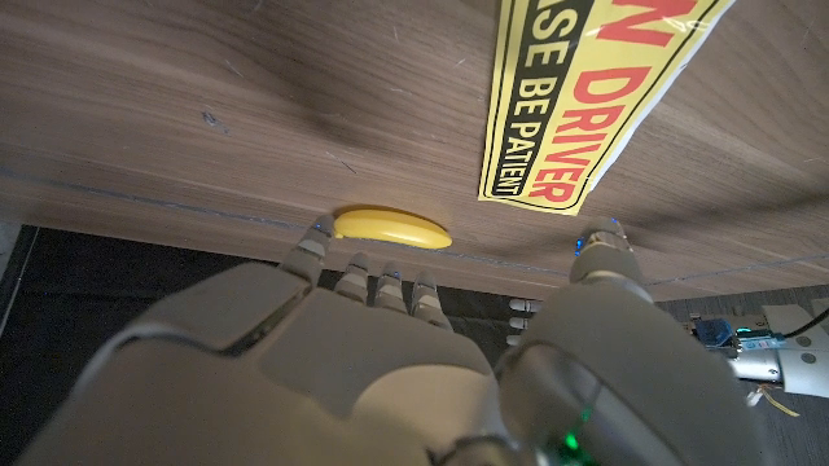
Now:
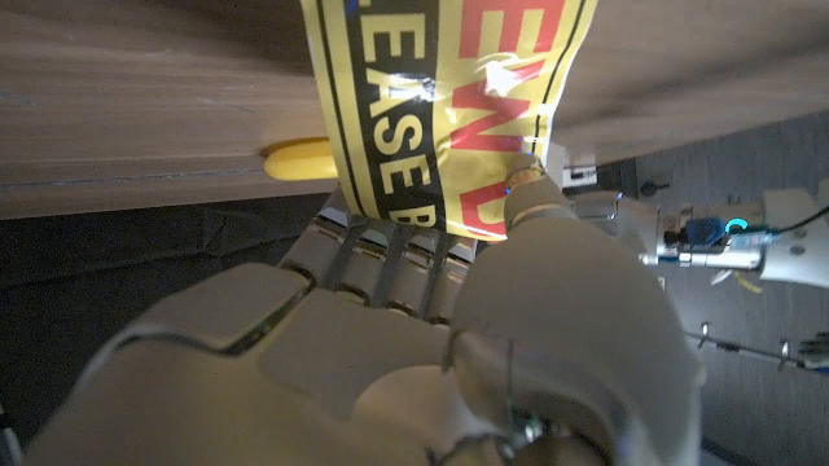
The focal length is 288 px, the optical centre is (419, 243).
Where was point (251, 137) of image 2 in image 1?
[338, 195]
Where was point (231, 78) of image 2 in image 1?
[358, 141]
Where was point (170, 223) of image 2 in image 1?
[216, 269]
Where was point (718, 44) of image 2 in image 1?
[703, 188]
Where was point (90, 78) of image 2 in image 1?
[277, 123]
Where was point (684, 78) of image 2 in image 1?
[682, 215]
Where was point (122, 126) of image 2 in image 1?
[262, 163]
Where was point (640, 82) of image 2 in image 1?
[646, 210]
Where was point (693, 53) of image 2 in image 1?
[685, 192]
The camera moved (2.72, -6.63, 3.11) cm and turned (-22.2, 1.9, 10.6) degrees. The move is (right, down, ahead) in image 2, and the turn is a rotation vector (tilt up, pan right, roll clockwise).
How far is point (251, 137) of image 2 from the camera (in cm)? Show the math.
Match in image 1: (338, 195)
Lens distortion: small, but non-square pixels can throw off triangulation
Estimated depth ~ 26.2 cm
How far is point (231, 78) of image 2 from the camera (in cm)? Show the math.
Match in image 1: (358, 141)
Lens distortion: small, but non-square pixels can throw off triangulation
Estimated depth ~ 16.6 cm
